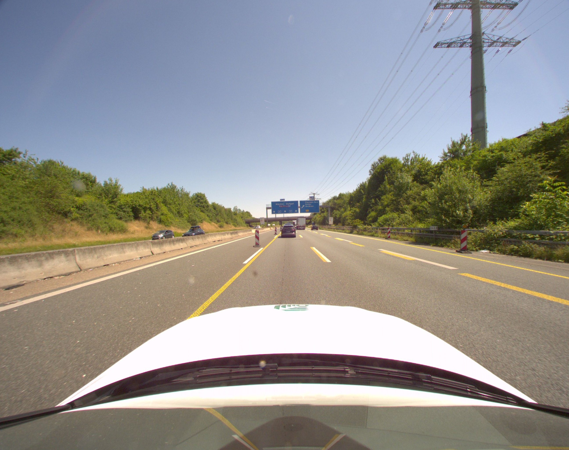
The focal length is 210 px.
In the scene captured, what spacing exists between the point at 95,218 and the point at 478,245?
152 ft

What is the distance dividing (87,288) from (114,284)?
0.54m

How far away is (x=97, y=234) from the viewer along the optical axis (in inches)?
1274

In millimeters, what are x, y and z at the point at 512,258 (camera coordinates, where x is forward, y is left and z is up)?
(9052, -9514, -1464)

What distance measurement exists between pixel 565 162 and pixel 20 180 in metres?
52.9

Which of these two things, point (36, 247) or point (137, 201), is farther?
point (137, 201)

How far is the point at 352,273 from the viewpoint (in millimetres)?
6579

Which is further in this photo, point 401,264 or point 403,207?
point 403,207

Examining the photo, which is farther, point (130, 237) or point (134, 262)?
point (130, 237)

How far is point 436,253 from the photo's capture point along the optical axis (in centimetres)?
1097

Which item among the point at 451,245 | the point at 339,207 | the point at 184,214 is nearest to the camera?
the point at 451,245

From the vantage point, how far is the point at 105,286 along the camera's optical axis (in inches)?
217

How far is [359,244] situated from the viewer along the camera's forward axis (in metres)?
15.9

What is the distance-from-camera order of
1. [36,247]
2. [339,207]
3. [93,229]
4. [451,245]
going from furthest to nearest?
[339,207], [93,229], [36,247], [451,245]

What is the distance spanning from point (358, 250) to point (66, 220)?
132 feet

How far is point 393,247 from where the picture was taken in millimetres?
14009

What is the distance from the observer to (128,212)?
4326 centimetres

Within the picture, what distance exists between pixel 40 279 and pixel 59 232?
3088cm

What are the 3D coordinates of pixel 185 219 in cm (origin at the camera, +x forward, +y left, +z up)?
(6794, 3278, 126)

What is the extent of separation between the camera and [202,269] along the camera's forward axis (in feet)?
24.8

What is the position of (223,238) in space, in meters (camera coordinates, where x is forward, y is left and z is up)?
(23.88, 7.33, -1.63)

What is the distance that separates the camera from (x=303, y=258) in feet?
31.1

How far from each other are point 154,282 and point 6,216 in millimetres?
30639
